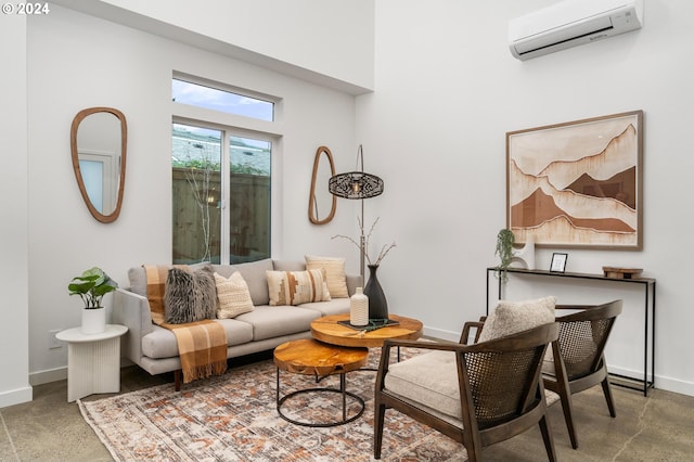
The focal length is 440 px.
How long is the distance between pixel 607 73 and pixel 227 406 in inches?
156

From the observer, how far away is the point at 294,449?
7.75 feet

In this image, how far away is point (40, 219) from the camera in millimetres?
3350

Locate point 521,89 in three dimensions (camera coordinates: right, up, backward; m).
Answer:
(1.66, 1.35, -4.16)

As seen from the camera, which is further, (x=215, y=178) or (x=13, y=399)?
(x=215, y=178)

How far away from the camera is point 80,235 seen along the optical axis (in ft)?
11.6

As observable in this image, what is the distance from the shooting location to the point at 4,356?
9.50ft

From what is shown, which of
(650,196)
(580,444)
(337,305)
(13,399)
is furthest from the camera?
(337,305)

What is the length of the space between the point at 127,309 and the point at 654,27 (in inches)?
181

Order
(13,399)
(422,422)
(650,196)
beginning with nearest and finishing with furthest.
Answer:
(422,422) < (13,399) < (650,196)

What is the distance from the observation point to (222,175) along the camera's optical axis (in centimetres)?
455

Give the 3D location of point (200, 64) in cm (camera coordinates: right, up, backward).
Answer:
(-143, 162, -423)

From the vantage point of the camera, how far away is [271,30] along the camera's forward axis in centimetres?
445

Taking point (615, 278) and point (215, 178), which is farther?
point (215, 178)

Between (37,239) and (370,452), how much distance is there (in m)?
2.92

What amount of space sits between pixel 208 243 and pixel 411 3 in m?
3.55

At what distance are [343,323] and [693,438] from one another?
2224 millimetres

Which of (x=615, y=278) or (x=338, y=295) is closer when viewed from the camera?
(x=615, y=278)

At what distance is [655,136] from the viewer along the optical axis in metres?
3.40

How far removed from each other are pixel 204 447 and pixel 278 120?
11.7 feet

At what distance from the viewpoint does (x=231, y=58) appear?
14.6 feet

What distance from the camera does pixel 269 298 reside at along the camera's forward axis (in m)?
4.28

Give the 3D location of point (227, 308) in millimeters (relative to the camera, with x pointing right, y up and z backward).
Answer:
(-1014, -656, -3684)
